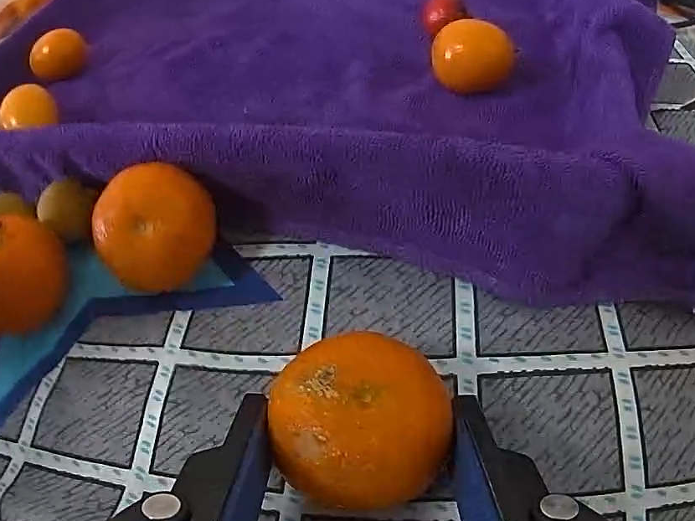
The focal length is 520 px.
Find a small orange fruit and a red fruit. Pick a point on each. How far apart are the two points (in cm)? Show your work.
Small orange fruit: at (361, 409), depth ≈ 9.9 cm
Red fruit: at (445, 7), depth ≈ 20.8 cm
Offset in the image plane ≈ 15.2 cm
Depth offset = 20.8 − 9.9 = 10.9 cm
Straight-line distance = √(offset in the image plane² + depth offset²) = √(15.2² + 10.9²) = 18.7 cm
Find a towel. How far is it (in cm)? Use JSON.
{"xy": [268, 64], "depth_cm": 22.3}
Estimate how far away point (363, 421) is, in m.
0.098
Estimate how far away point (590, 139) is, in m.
0.142
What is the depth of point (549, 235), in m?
0.130
